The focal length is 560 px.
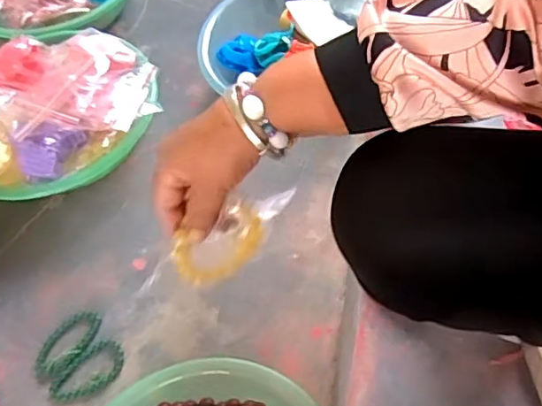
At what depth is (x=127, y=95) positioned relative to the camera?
681 mm

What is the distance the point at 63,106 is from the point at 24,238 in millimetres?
159

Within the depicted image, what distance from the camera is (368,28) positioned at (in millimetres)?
339

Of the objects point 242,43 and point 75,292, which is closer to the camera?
point 75,292

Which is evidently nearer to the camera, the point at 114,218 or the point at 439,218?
the point at 439,218

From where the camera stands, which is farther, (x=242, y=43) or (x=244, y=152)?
(x=242, y=43)

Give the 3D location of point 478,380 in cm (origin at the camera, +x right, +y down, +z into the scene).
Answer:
(27.2, 23.0, 71.6)

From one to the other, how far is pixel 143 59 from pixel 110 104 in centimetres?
8.5

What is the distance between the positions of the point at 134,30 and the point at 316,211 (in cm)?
41.3

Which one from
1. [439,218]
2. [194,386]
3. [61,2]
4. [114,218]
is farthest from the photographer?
[61,2]

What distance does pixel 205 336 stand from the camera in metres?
0.618

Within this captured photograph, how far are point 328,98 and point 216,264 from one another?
0.599 feet

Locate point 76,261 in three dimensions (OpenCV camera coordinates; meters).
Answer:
(-0.211, 0.061, 0.687)

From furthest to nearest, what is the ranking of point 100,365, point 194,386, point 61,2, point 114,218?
point 61,2 → point 114,218 → point 100,365 → point 194,386

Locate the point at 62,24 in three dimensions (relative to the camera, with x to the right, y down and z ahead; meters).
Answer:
(-0.266, -0.236, 0.767)

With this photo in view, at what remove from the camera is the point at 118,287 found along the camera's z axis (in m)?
0.662

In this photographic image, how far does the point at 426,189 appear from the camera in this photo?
38.6cm

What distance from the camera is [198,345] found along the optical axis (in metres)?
0.618

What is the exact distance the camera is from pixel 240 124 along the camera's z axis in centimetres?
38.0

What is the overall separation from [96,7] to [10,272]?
34.9 cm

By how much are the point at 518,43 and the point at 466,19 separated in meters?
0.037

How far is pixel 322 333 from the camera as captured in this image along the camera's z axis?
0.601 meters

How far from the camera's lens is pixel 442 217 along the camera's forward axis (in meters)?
0.385
